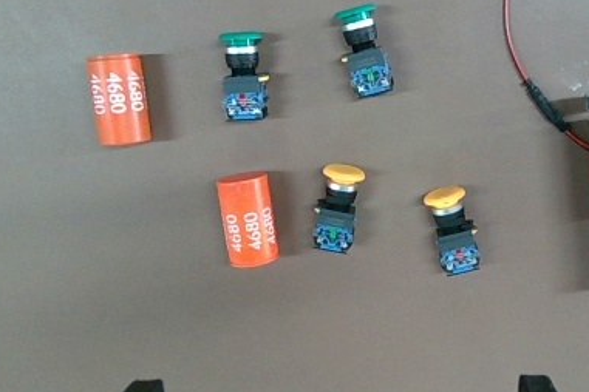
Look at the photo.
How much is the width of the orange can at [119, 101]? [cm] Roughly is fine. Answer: 5 centimetres.
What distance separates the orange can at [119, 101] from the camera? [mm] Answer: 525 millimetres.
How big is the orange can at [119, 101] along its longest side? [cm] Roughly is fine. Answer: 8 centimetres.
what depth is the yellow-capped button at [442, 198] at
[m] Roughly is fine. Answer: 0.55 metres.
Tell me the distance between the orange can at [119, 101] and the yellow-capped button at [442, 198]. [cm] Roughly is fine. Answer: 30 centimetres.
